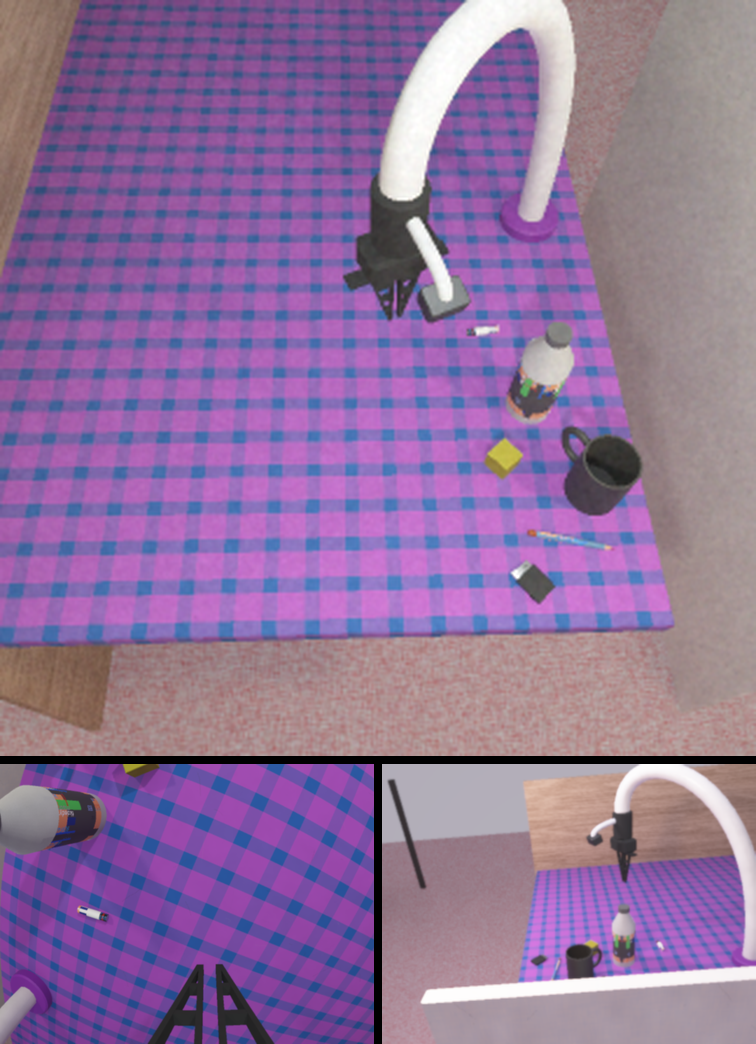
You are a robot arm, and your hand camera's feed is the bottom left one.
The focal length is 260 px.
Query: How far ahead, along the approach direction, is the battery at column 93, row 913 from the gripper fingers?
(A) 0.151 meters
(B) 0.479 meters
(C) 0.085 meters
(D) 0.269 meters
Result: (A) 0.151 meters
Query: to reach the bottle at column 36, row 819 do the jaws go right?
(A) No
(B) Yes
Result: (A) No
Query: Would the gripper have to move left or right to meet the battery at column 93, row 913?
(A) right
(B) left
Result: (B) left
